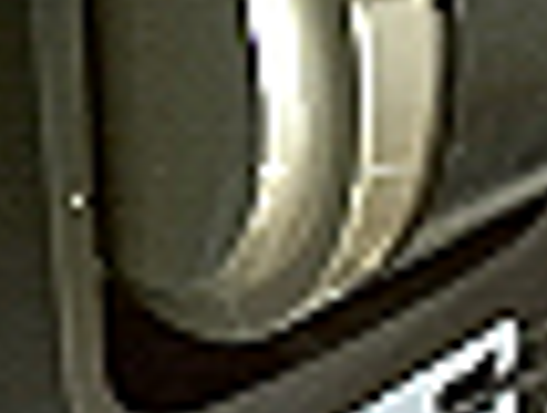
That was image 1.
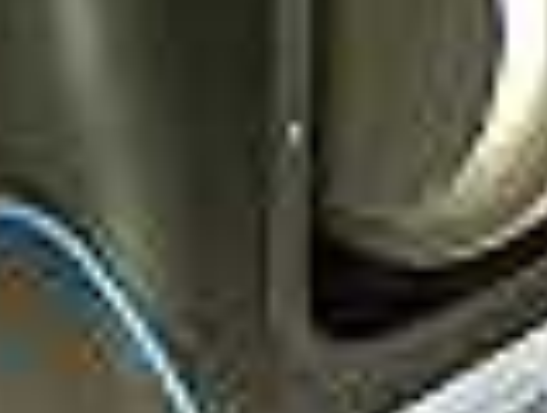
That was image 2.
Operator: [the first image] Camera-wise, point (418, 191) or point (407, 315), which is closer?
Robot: point (418, 191)
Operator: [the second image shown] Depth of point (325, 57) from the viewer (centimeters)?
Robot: 21
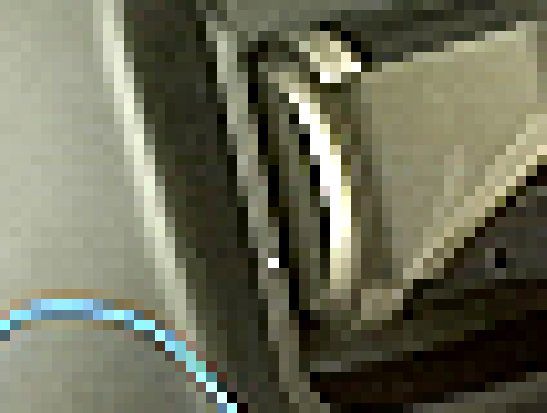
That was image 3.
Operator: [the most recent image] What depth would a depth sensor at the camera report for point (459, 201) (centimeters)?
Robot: 29
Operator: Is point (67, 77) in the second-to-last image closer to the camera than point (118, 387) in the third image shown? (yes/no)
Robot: Yes.
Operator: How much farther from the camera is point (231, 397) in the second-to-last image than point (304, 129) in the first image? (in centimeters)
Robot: 11
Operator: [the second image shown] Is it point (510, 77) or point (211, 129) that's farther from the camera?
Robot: point (211, 129)
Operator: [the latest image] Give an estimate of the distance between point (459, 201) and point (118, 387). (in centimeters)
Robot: 17
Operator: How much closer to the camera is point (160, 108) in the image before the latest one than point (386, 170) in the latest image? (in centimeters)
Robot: 11
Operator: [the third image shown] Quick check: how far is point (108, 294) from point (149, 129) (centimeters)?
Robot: 7
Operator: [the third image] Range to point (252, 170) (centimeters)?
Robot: 37
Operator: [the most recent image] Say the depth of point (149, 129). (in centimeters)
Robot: 38
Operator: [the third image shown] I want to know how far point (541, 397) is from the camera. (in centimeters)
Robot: 45
